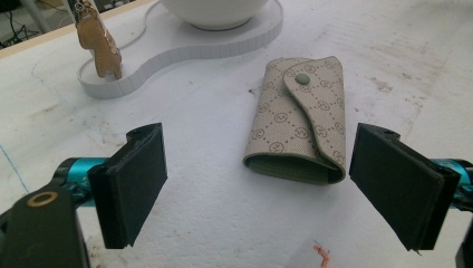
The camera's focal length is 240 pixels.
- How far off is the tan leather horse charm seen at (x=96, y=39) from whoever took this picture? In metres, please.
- 0.177 m
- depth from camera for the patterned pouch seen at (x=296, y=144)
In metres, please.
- 0.142 m
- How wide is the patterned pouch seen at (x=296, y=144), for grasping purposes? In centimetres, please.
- 5.8 cm
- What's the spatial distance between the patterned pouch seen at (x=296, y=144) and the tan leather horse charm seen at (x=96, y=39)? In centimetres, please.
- 16.1 cm
